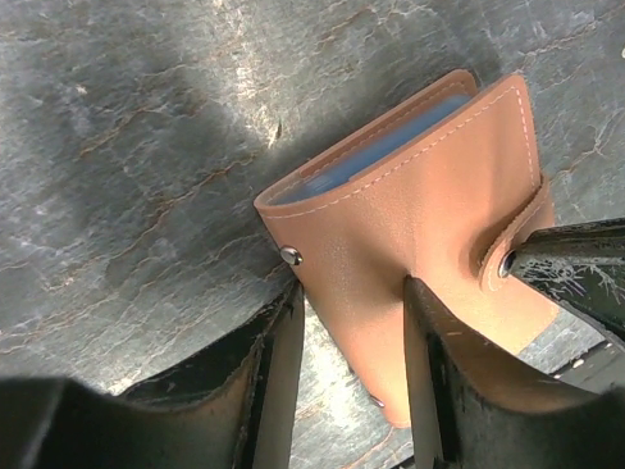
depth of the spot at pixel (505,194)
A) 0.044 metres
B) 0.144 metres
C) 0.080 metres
B)

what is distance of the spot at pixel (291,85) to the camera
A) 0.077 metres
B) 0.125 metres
B)

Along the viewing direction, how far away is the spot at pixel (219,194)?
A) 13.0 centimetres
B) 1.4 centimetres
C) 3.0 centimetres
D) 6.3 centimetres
A)

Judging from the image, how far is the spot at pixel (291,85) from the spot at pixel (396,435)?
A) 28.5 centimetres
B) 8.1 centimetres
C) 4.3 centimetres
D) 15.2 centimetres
D)

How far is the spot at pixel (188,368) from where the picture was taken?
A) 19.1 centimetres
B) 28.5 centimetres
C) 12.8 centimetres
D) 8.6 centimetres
D)

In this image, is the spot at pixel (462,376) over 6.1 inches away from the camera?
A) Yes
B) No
B)

